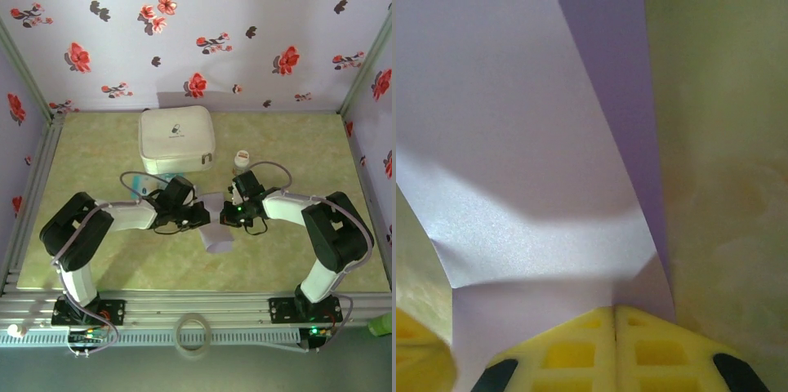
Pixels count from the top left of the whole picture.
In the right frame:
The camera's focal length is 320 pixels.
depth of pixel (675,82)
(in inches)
Estimated at 2.7 inches.
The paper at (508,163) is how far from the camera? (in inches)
Somewhere near 3.9 inches.
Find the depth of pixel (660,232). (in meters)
Roughly 0.079 meters.
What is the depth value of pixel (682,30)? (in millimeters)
Depth: 65 millimeters.
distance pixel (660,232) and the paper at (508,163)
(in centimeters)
I'd say 5.0 centimeters.
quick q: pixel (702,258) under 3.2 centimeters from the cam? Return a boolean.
False
